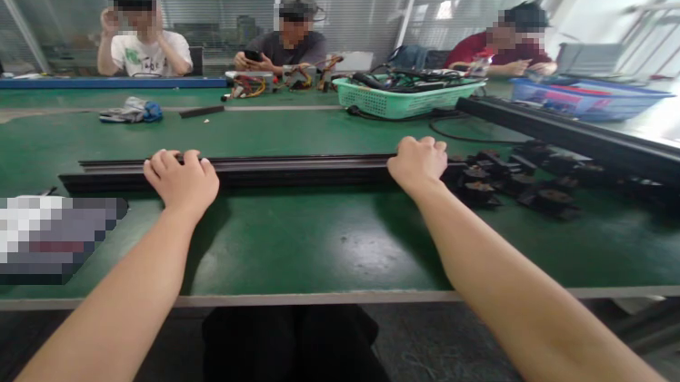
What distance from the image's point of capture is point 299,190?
426mm

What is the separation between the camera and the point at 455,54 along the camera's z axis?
190.7cm

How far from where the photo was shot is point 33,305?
0.667 ft

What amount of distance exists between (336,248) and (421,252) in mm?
98

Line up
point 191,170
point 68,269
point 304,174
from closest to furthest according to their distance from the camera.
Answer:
point 68,269
point 191,170
point 304,174

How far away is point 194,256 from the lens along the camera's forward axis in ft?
0.983

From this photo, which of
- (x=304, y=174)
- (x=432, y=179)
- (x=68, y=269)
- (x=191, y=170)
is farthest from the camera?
(x=304, y=174)

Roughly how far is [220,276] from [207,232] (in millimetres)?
81

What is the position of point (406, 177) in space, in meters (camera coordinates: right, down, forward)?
(0.081, -0.025, 0.397)

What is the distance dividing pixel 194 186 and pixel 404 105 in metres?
0.663

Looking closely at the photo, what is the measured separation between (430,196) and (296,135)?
44.4 cm

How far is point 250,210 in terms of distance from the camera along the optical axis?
1.236ft

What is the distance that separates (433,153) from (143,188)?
432 mm

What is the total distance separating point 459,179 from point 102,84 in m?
1.466

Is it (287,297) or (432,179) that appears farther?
(432,179)

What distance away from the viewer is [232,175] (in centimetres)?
41.4

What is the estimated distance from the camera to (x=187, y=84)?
3.596ft

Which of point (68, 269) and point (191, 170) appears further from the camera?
point (191, 170)

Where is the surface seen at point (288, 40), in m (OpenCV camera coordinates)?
(-0.284, -1.126, 1.519)

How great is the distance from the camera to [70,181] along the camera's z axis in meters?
0.351

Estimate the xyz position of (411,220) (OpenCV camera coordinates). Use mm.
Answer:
(92, 53, 422)

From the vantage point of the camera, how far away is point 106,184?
14.55 inches
